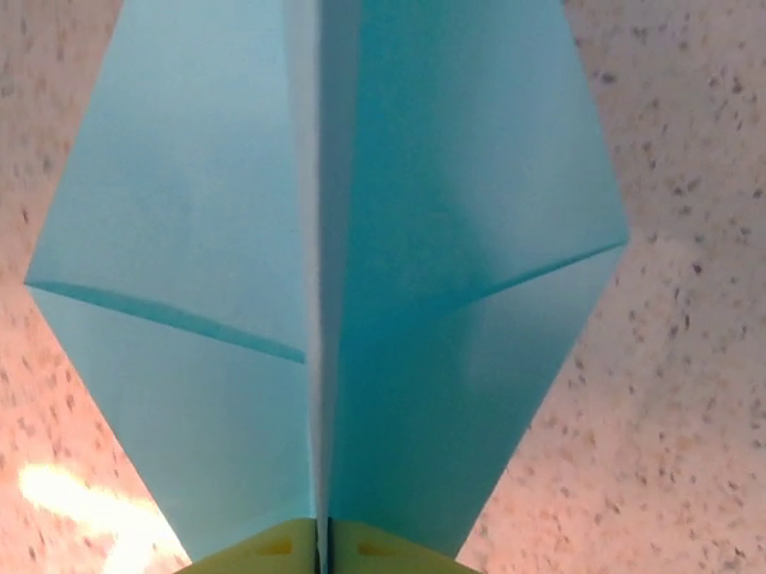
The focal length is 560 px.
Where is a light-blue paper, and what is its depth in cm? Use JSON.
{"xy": [331, 243], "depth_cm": 8.7}
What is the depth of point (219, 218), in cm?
8.8
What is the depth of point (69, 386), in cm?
15.5
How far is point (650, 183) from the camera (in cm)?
13.8
